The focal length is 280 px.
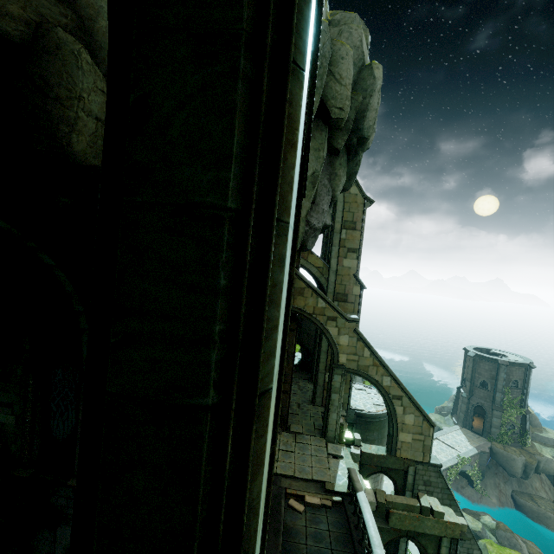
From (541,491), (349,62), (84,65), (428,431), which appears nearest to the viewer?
(84,65)

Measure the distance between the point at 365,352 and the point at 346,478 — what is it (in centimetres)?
635

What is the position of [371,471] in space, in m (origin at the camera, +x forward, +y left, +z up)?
(16.58, -5.67, -11.63)

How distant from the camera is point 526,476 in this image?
30797mm

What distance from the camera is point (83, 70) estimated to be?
249 inches

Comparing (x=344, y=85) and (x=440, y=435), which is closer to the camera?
(x=344, y=85)

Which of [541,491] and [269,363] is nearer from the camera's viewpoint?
[269,363]

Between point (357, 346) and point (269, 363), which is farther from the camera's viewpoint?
point (357, 346)

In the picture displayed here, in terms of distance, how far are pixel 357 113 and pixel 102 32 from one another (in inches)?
405

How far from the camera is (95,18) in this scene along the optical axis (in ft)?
22.1

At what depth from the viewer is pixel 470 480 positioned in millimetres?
31078

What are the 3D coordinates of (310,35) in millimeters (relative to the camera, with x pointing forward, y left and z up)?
(1331, -160, 1163)

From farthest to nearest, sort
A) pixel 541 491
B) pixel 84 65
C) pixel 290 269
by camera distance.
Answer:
pixel 541 491
pixel 84 65
pixel 290 269

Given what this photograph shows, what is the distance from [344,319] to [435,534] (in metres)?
10.2

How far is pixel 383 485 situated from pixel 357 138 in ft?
91.8

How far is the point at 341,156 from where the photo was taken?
1348cm

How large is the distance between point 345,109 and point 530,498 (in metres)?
43.1

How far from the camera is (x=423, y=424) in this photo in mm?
16156

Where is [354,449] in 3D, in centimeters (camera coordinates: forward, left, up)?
(1641, -459, -1023)

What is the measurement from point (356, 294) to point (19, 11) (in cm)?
1968

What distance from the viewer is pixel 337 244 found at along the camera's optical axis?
20.4 metres

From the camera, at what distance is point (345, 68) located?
34.5 ft
